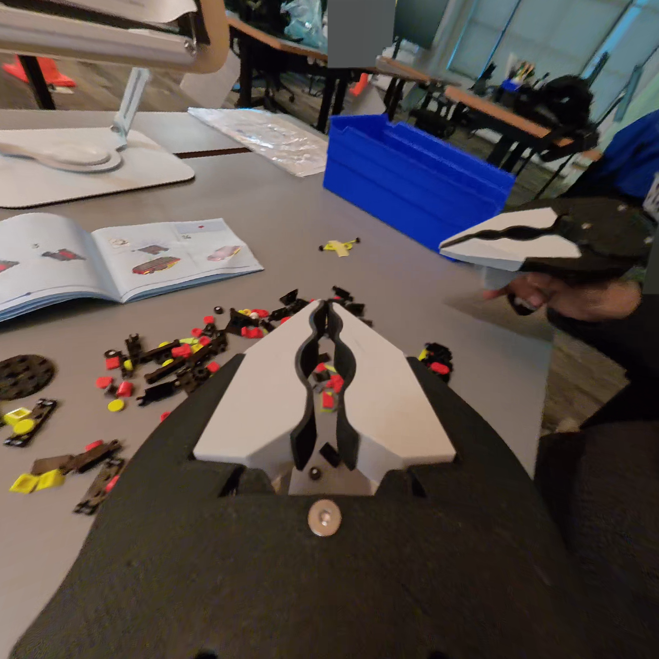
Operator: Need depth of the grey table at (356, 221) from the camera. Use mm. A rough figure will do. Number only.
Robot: 449
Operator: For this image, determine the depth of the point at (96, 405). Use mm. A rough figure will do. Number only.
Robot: 181
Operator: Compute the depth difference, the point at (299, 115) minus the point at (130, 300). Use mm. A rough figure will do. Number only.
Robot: 2970
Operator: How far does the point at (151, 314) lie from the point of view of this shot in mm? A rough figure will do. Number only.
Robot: 235
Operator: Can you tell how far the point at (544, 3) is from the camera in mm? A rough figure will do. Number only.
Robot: 4455
